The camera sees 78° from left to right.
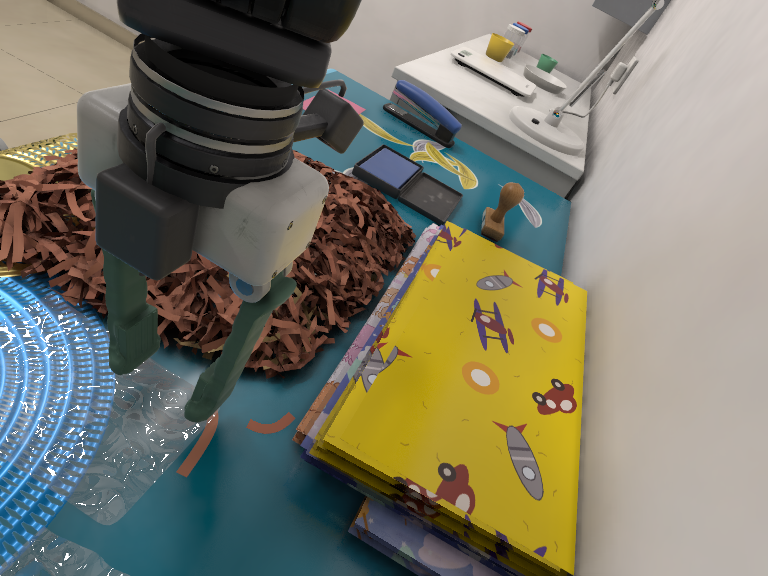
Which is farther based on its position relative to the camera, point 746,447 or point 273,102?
point 746,447

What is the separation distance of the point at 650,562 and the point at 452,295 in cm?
25.7

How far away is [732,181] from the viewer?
360 mm

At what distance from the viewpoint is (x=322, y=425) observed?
304mm

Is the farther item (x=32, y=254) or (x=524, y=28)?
(x=524, y=28)

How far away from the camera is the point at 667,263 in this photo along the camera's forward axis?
0.386 m

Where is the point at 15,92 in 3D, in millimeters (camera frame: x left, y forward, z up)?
(1354, 1749, 719)

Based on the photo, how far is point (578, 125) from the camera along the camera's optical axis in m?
1.176

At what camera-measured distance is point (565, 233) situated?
30.75 inches

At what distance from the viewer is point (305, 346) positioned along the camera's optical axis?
0.373m

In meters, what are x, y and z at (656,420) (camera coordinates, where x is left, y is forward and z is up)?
(-0.162, 0.283, -0.079)

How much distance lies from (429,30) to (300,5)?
1.923m

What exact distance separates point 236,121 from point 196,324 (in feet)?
0.724

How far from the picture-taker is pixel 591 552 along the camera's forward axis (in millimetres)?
271

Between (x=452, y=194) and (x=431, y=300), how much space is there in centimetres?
33.4

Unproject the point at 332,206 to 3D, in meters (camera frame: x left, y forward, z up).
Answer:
(0.052, 0.477, 0.082)

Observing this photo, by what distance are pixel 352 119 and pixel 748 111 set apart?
0.358 metres

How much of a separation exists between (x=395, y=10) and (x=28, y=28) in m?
1.656

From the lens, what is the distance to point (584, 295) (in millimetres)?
525

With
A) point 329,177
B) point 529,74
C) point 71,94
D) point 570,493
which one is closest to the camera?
point 570,493

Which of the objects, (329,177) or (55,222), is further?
(329,177)

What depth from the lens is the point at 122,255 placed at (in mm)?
190

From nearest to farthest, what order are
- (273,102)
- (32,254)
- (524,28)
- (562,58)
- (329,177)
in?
(273,102), (32,254), (329,177), (524,28), (562,58)
